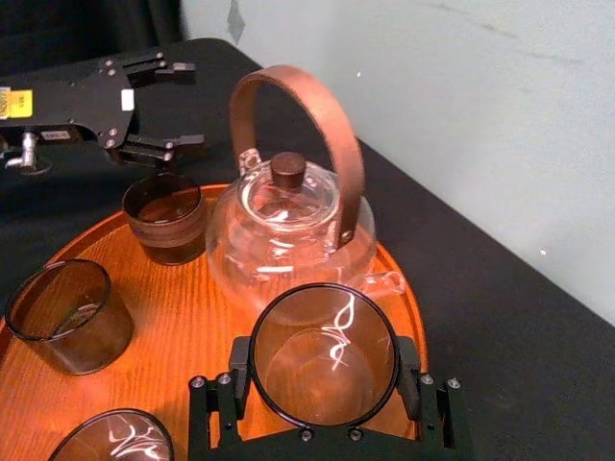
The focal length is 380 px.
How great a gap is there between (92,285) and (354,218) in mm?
214

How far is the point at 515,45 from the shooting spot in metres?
0.309

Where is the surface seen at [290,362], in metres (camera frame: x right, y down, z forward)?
(-0.010, 0.066, 0.198)

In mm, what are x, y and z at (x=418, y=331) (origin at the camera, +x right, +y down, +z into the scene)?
(86, 76, 300)

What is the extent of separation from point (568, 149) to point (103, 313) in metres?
0.378

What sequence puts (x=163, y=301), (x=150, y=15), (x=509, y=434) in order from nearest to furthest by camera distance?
1. (x=509, y=434)
2. (x=163, y=301)
3. (x=150, y=15)

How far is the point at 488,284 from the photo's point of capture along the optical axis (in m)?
0.353

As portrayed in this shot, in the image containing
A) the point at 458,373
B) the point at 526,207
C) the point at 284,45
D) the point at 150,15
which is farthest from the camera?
the point at 150,15

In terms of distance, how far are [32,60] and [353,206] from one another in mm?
883

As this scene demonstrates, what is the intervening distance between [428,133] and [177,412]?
36.7cm

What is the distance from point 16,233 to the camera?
384 mm

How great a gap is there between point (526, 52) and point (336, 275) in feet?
0.780

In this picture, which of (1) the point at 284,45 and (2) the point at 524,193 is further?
(1) the point at 284,45

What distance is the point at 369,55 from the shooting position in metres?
0.453

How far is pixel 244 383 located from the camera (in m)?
0.157

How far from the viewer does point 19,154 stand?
0.976 ft

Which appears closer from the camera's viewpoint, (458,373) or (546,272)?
(458,373)

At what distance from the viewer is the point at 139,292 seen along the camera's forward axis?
1.096ft

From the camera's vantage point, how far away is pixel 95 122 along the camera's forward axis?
0.292 m

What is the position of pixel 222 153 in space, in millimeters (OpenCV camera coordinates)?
(-113, -108, 489)

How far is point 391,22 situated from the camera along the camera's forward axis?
1.334 ft

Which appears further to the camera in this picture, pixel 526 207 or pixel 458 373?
pixel 526 207

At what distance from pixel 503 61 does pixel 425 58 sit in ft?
0.287
